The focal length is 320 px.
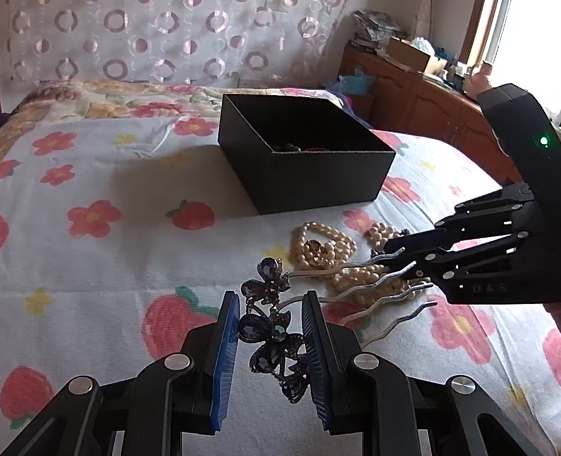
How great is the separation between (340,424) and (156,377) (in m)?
0.047

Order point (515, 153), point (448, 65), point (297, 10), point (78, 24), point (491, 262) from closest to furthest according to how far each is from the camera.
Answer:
1. point (515, 153)
2. point (491, 262)
3. point (78, 24)
4. point (448, 65)
5. point (297, 10)

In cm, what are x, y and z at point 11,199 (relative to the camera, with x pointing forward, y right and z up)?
(20.6, -23.3, 2.3)

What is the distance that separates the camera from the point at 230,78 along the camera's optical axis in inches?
78.18

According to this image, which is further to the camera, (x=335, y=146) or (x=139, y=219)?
(x=335, y=146)

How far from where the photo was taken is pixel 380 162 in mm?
274

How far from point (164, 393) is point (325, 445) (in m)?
0.106

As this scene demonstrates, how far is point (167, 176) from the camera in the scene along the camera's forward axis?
273 mm

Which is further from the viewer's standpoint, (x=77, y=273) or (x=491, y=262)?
(x=77, y=273)

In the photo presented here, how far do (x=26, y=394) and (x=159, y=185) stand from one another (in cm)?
19.8

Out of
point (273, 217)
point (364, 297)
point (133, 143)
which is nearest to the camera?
point (364, 297)

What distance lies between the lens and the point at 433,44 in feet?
5.910

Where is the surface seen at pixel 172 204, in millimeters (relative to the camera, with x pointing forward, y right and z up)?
(246, -86, 19)

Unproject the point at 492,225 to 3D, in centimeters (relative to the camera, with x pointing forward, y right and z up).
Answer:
(19.6, 15.4, 0.1)

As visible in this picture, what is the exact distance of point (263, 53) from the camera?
192.4 centimetres

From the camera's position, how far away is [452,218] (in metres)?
0.219

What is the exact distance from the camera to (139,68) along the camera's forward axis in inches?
67.17

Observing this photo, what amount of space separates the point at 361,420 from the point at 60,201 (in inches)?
10.27

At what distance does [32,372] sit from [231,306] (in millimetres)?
122

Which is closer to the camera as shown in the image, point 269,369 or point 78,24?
point 269,369

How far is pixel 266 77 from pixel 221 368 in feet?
7.342

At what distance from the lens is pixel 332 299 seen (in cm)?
20.5

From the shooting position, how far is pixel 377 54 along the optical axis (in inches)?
73.01
